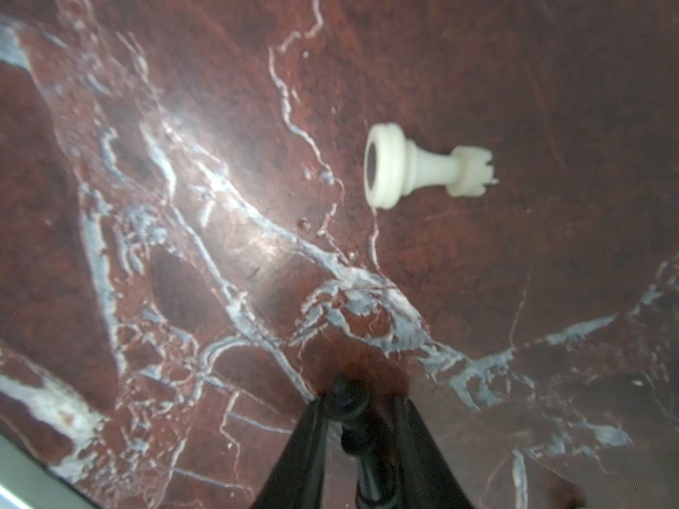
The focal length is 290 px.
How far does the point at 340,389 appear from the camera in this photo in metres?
0.093

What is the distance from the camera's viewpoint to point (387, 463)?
9.8 centimetres

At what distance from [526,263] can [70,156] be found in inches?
4.99

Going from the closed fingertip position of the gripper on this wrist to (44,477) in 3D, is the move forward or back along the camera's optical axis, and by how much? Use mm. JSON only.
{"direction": "forward", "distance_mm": 20}

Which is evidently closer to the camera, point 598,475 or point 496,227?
point 496,227

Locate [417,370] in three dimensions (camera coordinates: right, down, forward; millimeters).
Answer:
(25, 35, 92)

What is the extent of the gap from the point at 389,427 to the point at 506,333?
49 millimetres

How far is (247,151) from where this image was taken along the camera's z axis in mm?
75

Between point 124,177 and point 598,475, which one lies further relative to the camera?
point 598,475

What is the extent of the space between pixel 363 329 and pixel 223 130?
65 mm

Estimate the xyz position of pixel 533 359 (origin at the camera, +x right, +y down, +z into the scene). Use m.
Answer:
(0.063, 0.032, 0.089)

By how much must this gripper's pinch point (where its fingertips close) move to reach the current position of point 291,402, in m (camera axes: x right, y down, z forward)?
(-0.022, -0.003, 0.002)

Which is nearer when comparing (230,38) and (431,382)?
(230,38)

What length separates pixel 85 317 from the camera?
9.2 cm

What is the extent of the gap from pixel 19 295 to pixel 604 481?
0.206 meters

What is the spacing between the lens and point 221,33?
2.69 inches

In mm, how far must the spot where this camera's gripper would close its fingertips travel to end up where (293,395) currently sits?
23

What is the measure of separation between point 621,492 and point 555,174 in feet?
0.394

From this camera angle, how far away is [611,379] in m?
0.090

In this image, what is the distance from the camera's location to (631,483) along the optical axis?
0.102 meters

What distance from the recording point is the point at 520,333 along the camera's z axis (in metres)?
0.087

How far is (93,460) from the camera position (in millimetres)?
108

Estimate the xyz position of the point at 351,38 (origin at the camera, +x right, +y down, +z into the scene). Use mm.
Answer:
(3, -48, 67)

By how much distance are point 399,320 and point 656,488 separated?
0.122 meters

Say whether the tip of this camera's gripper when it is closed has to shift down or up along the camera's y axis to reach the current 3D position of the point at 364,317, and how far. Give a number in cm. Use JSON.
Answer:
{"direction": "up", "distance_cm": 3.2}
